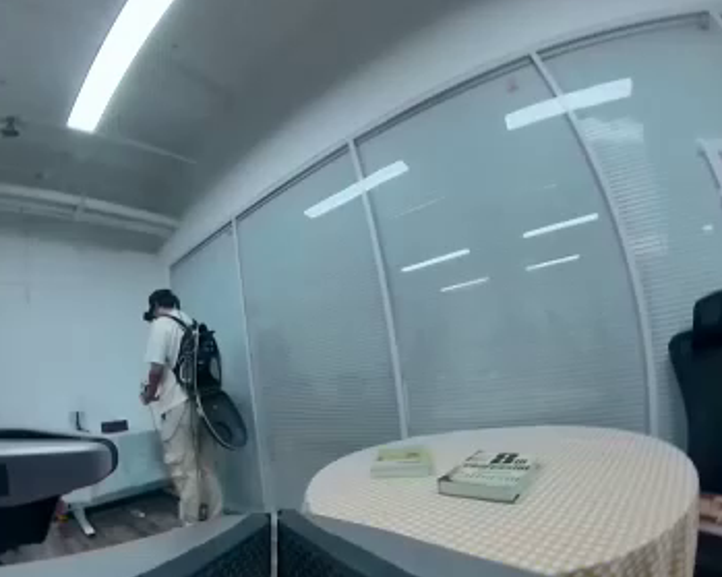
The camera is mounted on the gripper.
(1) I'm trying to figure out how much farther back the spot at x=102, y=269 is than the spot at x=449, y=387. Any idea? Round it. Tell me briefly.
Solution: Around 0.9 m, I think.
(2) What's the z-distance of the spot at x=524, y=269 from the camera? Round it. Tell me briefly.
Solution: Depth: 1.4 m.
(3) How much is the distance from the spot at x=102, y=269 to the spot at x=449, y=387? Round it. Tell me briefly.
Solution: About 3.1 m.
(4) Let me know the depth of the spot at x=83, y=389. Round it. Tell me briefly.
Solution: Maybe 1.9 m.
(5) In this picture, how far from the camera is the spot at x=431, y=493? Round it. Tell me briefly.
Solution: 0.6 m, roughly.
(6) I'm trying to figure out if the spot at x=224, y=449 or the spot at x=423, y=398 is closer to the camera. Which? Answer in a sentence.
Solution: That's the spot at x=423, y=398.
